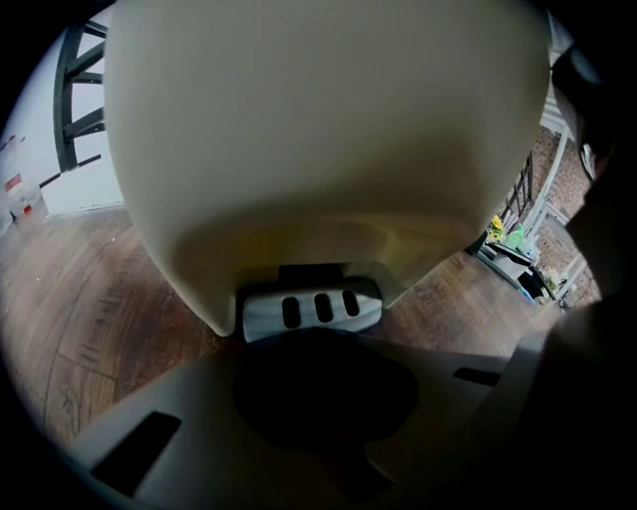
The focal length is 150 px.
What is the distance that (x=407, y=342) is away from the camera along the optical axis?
150mm

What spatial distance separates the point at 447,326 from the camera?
17.3cm

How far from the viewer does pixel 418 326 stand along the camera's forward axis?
16.6 cm

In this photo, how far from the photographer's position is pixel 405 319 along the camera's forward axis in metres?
0.170

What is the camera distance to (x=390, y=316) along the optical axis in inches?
6.64

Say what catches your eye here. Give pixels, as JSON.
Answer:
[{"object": "grey pedal", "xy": [312, 310]}]

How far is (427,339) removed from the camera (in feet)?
0.511
